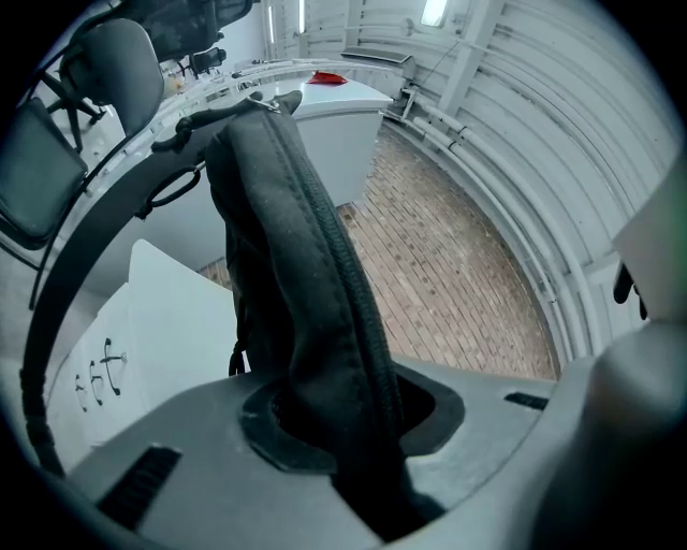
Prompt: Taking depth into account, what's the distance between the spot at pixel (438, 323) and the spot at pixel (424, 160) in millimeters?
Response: 1448 mm.

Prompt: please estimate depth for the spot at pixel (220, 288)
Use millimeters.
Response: 450 mm.

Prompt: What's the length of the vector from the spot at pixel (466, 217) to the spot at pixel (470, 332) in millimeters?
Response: 853 mm.

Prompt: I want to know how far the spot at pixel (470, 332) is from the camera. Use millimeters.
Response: 750 mm.

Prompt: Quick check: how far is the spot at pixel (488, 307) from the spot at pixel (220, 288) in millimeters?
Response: 1364 mm.

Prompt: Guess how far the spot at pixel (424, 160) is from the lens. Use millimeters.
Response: 1259 mm.

